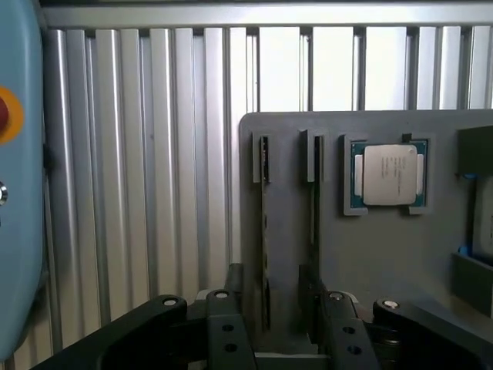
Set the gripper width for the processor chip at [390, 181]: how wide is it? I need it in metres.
0.038 m

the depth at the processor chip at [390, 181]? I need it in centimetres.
21.1 cm

